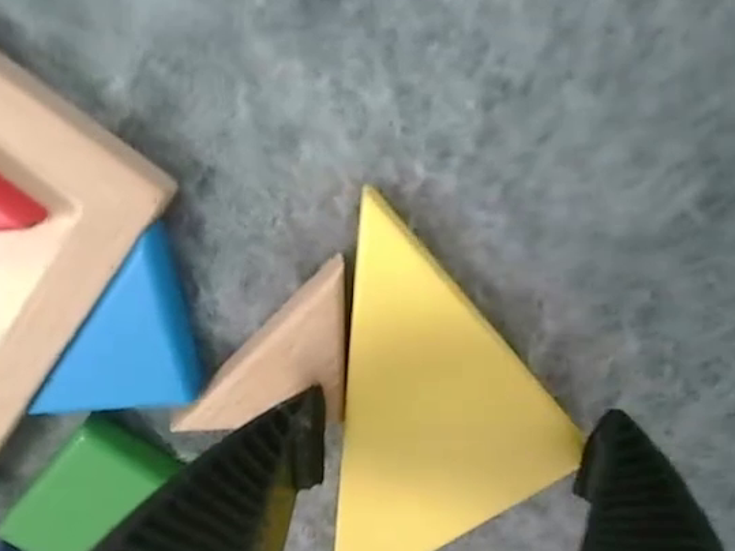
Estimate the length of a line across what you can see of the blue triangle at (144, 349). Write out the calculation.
Real size ≈ 2.4 cm
Opposite edges: (90, 314), (201, 387)
Size in pixels = √((201 - 90)² + (387 - 314)²) = 133 px
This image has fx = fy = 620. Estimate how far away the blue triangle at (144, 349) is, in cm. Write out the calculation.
Distance = focal length · real size / size in pixels = 620 · 2.4 / 133 = 11.2 cm
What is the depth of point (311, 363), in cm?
11.2
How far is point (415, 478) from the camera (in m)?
0.116
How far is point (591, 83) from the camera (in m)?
0.100
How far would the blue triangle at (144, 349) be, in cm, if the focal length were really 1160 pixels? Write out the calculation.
Distance = focal length · real size / size in pixels = 1160 · 2.4 / 133 = 20.9 cm
